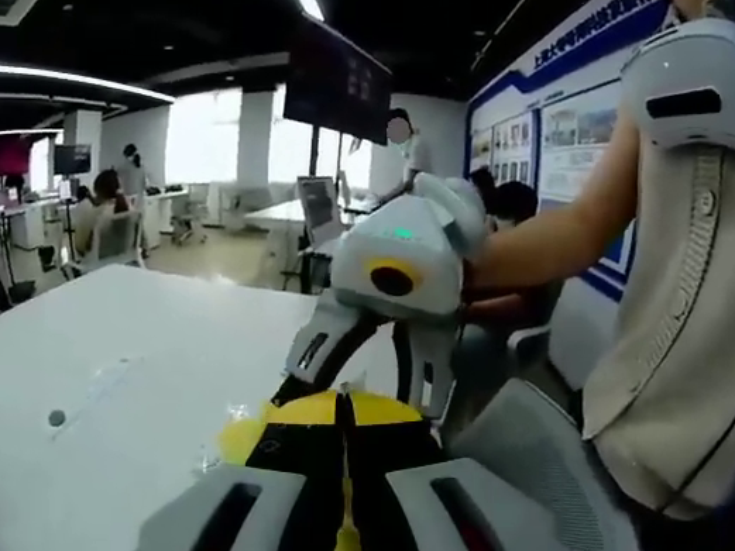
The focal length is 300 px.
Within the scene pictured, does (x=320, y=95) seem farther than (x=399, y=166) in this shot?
No

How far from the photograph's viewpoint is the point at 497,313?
1.075 m

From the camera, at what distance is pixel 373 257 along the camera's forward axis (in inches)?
5.77

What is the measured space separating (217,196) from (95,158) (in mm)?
3302

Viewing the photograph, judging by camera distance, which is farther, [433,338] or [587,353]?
[587,353]

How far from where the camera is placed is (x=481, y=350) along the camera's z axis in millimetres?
1083

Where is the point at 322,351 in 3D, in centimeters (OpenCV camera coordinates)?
(-2.7, 4.7, 17.6)

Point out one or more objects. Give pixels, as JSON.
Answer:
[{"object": "table", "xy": [95, 365]}, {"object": "yellow block", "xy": [253, 433]}, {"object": "small round fitting", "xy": [55, 419]}]

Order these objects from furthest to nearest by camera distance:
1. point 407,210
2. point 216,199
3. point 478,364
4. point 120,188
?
point 216,199 → point 120,188 → point 478,364 → point 407,210

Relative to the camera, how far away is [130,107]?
156.50 inches

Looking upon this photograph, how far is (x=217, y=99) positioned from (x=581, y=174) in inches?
212.77

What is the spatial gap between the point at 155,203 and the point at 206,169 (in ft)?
4.278

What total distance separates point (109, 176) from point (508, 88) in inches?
141.35

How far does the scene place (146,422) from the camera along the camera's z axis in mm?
328

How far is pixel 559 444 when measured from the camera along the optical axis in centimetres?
23.2

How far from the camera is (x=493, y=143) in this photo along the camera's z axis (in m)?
3.037

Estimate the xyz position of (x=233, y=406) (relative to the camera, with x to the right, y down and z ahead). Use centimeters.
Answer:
(-21.5, 22.1, 42.3)

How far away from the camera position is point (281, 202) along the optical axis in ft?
14.640
